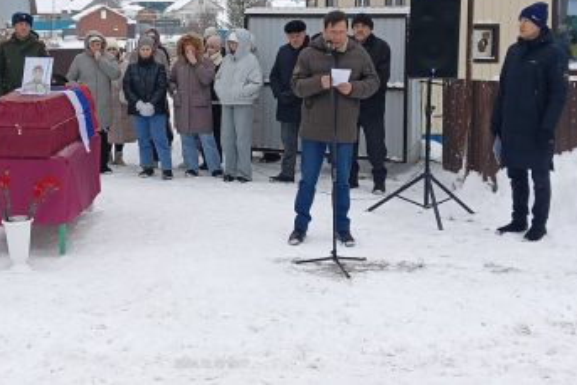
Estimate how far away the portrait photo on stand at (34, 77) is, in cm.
792.6
